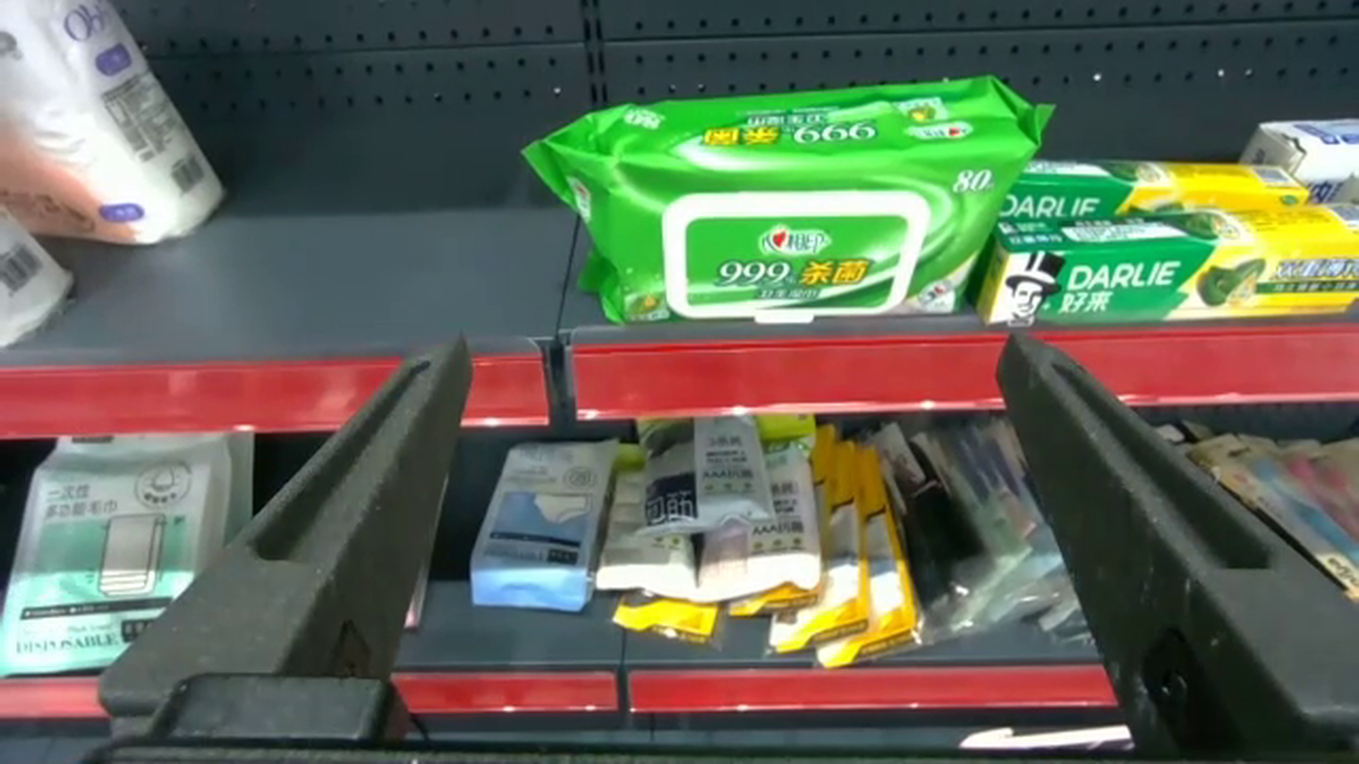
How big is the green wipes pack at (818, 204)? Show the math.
Physical span ≈ 20.0 cm
Edge pixels: (585, 222), (1009, 190)
Span in pixels = √((1009 - 585)² + (222 - 190)²) = 425 px
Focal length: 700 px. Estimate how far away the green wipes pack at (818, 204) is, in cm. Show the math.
Depth = focal length · physical span / span in pixels = 700 · 20.0 / 425 = 32.9 cm
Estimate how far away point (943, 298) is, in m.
0.374
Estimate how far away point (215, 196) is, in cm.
47.9
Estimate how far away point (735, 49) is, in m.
0.560
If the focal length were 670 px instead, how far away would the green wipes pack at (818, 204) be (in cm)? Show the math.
Depth = focal length · physical span / span in pixels = 670 · 20.0 / 425 = 31.5 cm
